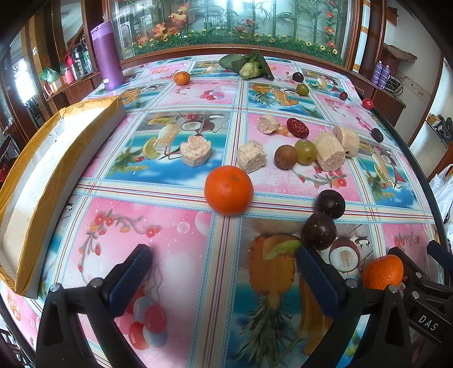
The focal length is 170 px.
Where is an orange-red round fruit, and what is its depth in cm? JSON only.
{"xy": [181, 78], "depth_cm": 27.2}
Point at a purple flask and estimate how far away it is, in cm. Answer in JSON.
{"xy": [107, 73], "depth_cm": 30.3}
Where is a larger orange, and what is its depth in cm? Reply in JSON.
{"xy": [228, 188], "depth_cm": 10.9}
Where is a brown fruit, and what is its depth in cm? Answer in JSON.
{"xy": [285, 157], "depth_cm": 14.2}
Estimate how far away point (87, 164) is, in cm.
15.9
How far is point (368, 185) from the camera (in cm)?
14.5
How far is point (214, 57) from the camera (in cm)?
38.0
